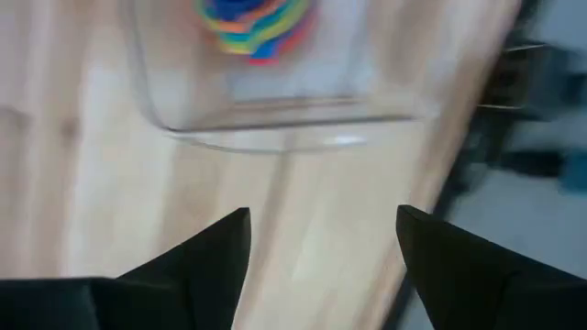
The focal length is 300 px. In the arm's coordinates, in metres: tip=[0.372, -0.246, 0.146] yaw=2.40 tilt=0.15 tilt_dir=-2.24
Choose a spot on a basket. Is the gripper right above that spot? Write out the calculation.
Basket: at (275, 119)
Spot straight below the gripper: (310, 154)
Error right in the image ~ -0.030 m
Error up in the image ~ 0.031 m
Image right, in the arm's axes = (cos(yaw), sin(yaw)) = (cos(2.40), sin(2.40)) = (-0.737, 0.675)
Image up, in the arm's axes = (-sin(yaw), cos(yaw)) = (-0.675, -0.737)
Move = error right * image right + error up * image up = -0.030 * (-0.737, 0.675) + 0.031 * (-0.675, -0.737) = (0.001, -0.043) m
Goal = tip + move = (0.372, -0.246) + (0.001, -0.043) = (0.373, -0.289) m
Length of the move = sqrt(0.001**2 + (-0.043)**2) = 0.043 m
Lined up (within 0.02 m)? 0.043 >= 0.02, so no
